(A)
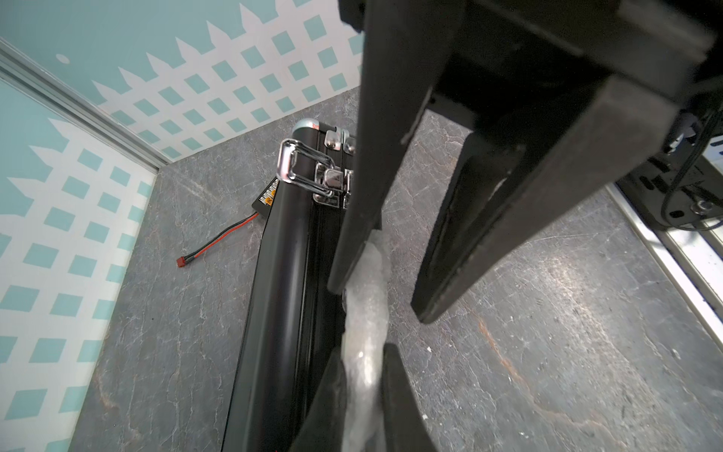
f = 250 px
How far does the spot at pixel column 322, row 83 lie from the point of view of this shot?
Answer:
20 inches
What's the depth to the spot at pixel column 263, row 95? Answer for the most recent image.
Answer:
20 inches
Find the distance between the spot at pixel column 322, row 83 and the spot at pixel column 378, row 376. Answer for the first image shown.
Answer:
21 inches
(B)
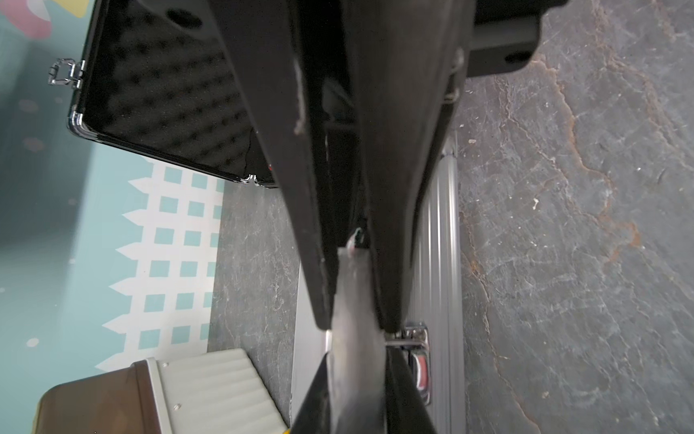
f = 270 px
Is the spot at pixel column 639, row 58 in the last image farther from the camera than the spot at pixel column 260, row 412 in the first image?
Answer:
yep
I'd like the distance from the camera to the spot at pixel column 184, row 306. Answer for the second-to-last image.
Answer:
15 inches
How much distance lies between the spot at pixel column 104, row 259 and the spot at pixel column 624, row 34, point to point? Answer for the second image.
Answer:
29 inches
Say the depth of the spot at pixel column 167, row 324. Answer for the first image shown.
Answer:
14 inches
